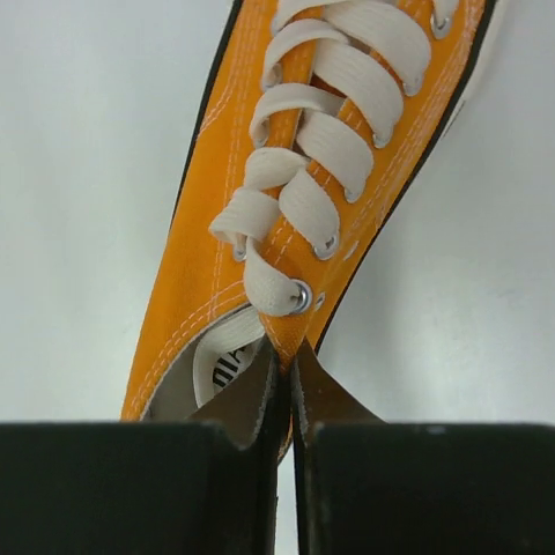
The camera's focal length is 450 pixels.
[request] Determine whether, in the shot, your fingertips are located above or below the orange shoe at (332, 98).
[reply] Below.
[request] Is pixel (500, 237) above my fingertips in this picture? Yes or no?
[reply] Yes.
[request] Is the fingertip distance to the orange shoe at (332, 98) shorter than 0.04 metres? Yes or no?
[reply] No.
